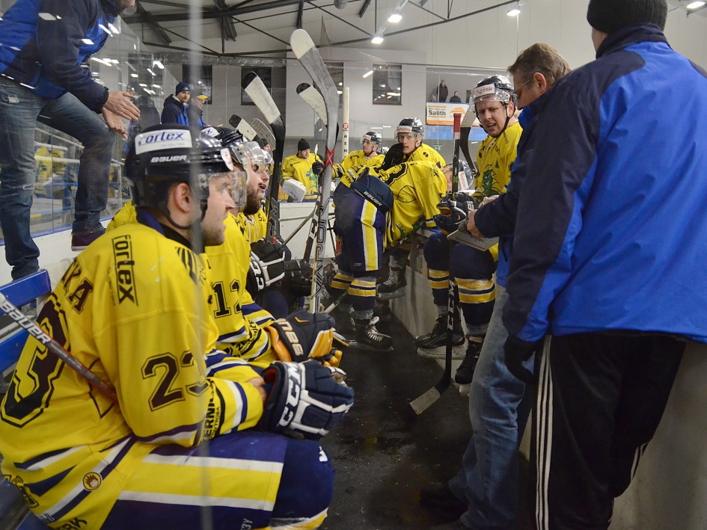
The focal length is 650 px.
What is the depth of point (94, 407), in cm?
146.7
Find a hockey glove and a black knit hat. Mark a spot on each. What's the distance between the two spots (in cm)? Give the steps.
Hockey glove: at (304, 399), depth: about 176.7 cm
Black knit hat: at (628, 0), depth: about 180.9 cm
Difference in the image plane: about 141.5 cm
Depth difference = 180.9 - 176.7 = 4.2 cm
Straight-line distance = sqrt(difference in the image plane^2 + depth difference^2) = sqrt(141.5^2 + 4.2^2) = 141.6 cm
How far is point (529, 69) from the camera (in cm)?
258.4
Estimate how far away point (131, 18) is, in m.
1.20
